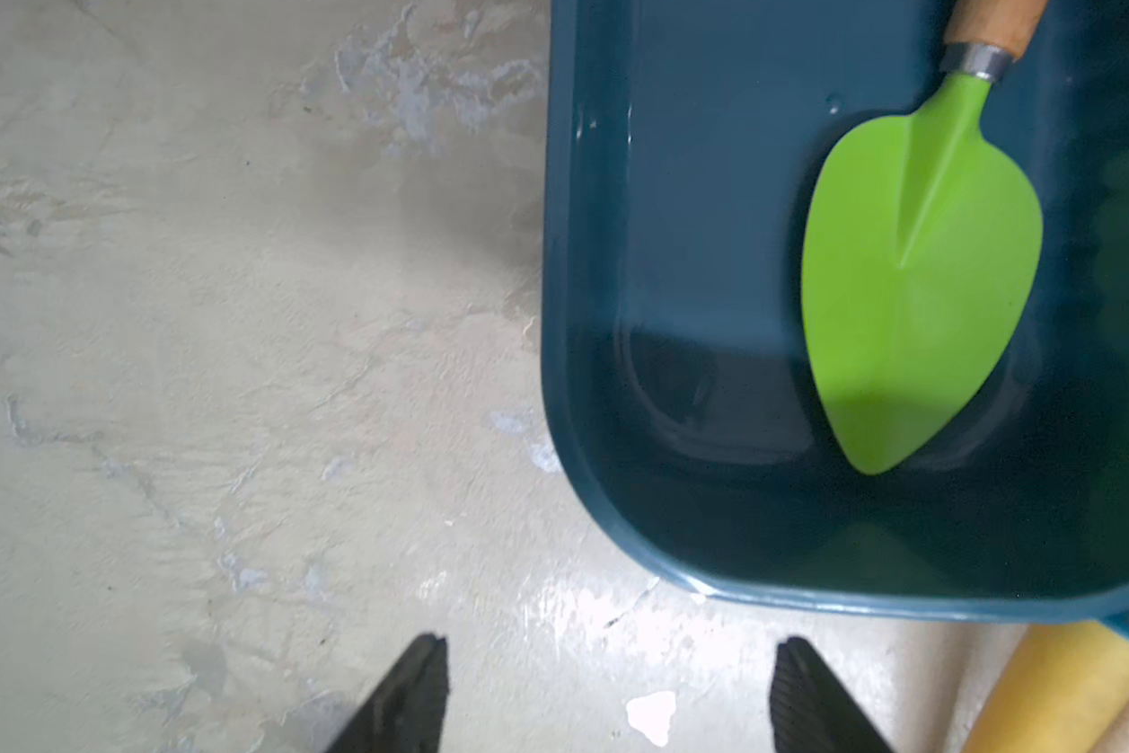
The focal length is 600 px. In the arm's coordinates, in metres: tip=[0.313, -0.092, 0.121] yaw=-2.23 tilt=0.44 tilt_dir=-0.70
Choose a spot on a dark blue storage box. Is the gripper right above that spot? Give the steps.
Dark blue storage box: pixel (623, 174)
Spot straight below the gripper: (620, 569)
Offset right in the image ~ 0.002 m
Offset up in the image ~ 0.092 m
Image right, in the arm's axes = (cos(yaw), sin(yaw)) = (cos(-2.23), sin(-2.23)) = (-0.612, -0.790)
Image up, in the arm's axes = (-sin(yaw), cos(yaw)) = (0.790, -0.612)
Move = offset right * image right + offset up * image up = 0.002 * (-0.612, -0.790) + 0.092 * (0.790, -0.612) = (0.071, -0.058) m
Target = tip + move = (0.313, -0.092) + (0.071, -0.058) = (0.384, -0.150) m
Distance to move = sqrt(0.071**2 + (-0.058)**2) = 0.092 m
Lined up (within 0.02 m)? 0.092 >= 0.02, so no
